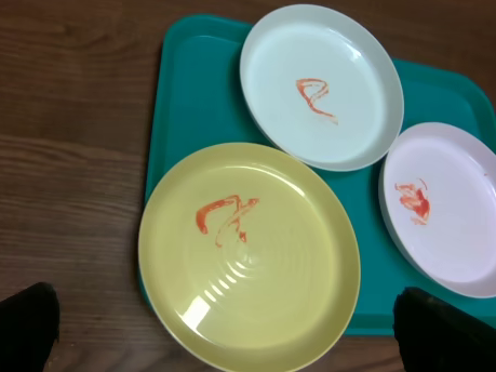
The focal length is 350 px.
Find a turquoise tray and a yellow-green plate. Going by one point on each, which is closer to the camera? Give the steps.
Turquoise tray: at (202, 118), depth ~ 33.6 cm
Yellow-green plate: at (251, 260), depth ~ 29.1 cm
Compare the depths: 29.1 < 33.6
Answer: yellow-green plate
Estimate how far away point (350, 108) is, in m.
0.377
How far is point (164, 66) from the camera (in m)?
0.332
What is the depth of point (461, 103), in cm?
44.6
